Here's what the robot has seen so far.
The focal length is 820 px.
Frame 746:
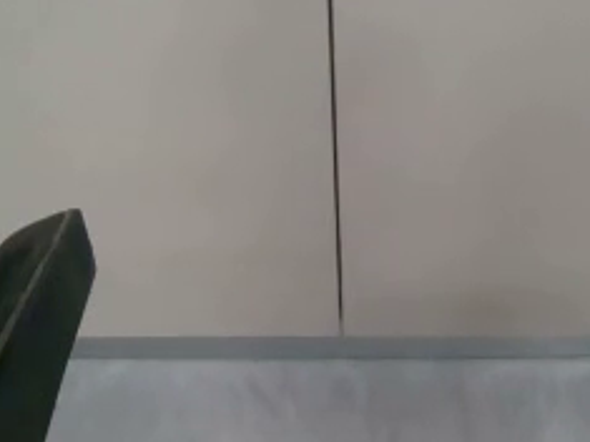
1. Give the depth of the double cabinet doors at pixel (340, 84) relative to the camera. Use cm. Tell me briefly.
Depth: 52.4 centimetres.
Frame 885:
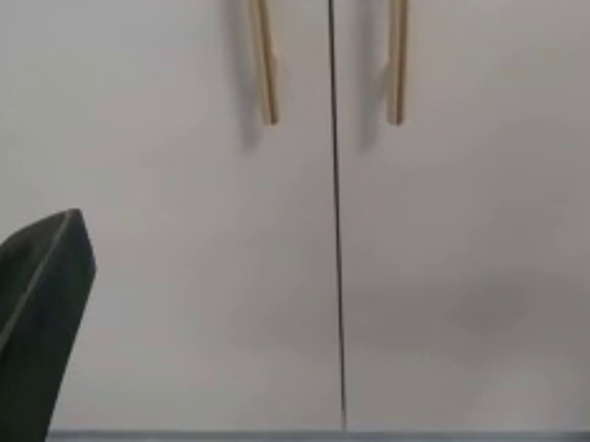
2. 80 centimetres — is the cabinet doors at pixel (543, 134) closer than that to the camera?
Yes.
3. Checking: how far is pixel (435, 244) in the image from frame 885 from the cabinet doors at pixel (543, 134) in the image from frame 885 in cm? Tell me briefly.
12.9 centimetres or so.
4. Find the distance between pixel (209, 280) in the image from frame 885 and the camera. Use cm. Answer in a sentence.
That's 66.8 centimetres.
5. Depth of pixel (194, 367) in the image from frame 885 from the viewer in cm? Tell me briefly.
Around 76.7 centimetres.
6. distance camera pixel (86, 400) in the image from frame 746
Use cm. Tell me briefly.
Approximately 80.6 centimetres.
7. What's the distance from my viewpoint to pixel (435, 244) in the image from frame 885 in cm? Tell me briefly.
Estimated at 62.3 centimetres.
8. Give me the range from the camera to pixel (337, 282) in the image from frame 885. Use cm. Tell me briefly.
Around 66.3 centimetres.
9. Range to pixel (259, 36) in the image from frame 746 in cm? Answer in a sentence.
That's 50.1 centimetres.
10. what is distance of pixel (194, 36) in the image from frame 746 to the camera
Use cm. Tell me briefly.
About 50.4 centimetres.
